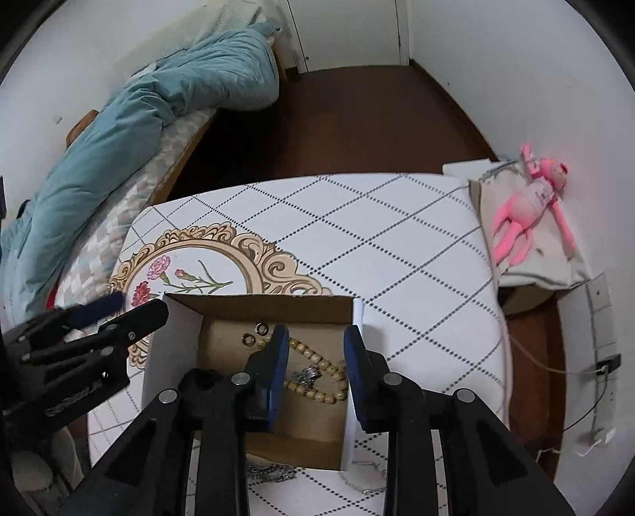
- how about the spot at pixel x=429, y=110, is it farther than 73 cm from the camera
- Yes
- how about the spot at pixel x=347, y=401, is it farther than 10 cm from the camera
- Yes
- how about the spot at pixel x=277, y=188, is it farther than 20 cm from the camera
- Yes
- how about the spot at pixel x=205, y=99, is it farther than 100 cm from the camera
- No
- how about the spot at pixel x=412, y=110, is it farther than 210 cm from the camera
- No
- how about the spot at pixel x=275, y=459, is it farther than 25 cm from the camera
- No
